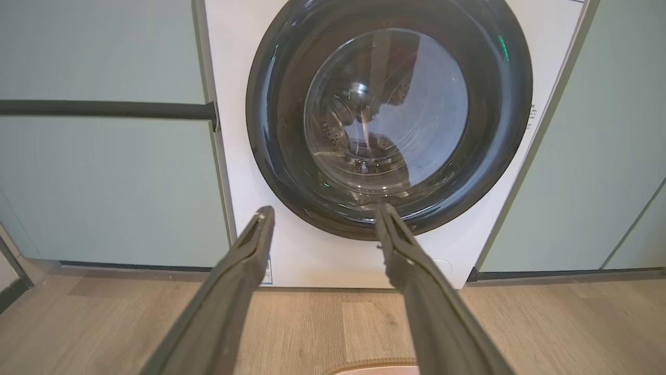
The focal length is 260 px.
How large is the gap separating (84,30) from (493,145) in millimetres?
716

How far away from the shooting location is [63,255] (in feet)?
2.04

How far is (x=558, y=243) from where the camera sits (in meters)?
0.67

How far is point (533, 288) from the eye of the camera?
76.5cm

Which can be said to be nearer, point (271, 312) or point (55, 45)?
point (55, 45)

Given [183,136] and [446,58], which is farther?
[183,136]

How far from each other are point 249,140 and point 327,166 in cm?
15.9

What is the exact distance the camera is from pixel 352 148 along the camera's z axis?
51.4cm

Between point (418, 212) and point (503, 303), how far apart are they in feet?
1.51

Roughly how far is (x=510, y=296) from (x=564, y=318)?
13.9 centimetres

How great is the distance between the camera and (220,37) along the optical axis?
1.267 feet

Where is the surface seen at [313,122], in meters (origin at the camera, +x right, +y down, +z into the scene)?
(-0.034, -0.107, 0.475)

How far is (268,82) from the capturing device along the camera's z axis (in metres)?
0.40

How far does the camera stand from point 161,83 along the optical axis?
423 millimetres

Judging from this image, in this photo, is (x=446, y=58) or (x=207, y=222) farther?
(x=207, y=222)

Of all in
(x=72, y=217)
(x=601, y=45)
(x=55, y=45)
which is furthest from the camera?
(x=72, y=217)

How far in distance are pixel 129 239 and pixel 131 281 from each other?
19.2 centimetres

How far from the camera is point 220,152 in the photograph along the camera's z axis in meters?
0.49

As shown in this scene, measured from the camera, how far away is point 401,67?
43.8 centimetres

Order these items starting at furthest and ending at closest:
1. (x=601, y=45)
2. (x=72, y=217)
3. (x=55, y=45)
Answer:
(x=72, y=217), (x=601, y=45), (x=55, y=45)

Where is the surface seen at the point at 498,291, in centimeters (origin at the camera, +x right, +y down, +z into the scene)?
(50.0, 33.4, 75.0)

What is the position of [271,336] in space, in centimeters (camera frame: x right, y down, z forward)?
(-14.1, 36.8, 59.2)

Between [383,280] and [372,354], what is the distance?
173 mm
